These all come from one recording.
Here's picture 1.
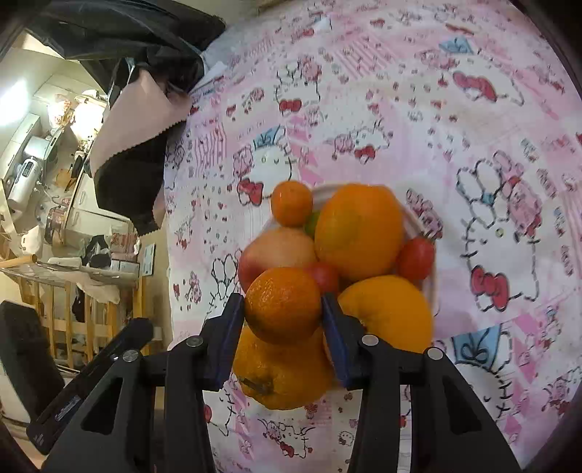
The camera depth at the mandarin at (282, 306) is 10.8cm.
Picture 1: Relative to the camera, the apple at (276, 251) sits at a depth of 17.9cm.
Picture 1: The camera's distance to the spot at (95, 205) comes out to 179.7cm.
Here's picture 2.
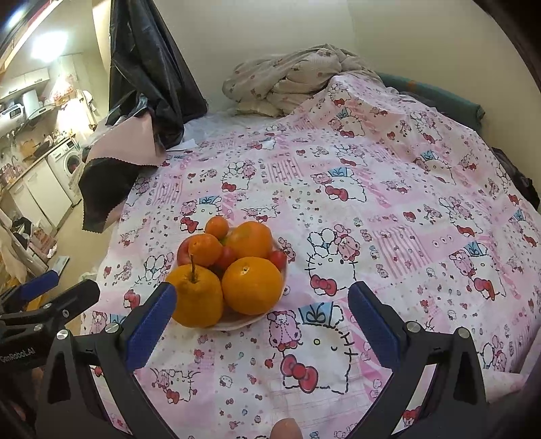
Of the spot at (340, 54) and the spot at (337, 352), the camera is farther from the spot at (340, 54).
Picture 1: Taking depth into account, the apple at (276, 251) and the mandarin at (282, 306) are 7.5cm apart.
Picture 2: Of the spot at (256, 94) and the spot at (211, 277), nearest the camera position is the spot at (211, 277).
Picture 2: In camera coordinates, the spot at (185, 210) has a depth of 49.3cm.
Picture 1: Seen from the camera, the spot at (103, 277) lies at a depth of 110.5cm.
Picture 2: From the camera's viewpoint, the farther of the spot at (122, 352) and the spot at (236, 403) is the spot at (236, 403).
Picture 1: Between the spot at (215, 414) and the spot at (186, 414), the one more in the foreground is the spot at (186, 414).
